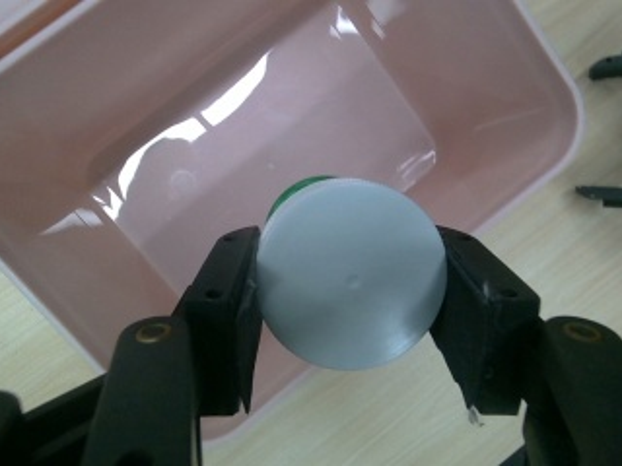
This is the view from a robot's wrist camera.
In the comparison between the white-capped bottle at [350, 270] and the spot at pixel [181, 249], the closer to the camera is the white-capped bottle at [350, 270].
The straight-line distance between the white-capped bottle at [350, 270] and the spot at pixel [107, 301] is 15 cm.
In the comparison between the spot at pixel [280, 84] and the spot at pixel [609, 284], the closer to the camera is the spot at pixel [280, 84].
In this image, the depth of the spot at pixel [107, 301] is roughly 20 cm.
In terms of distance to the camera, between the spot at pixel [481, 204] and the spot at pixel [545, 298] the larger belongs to the spot at pixel [545, 298].
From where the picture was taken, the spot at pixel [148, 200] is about 27 cm away.
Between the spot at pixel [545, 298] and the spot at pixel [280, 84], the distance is 25 cm.
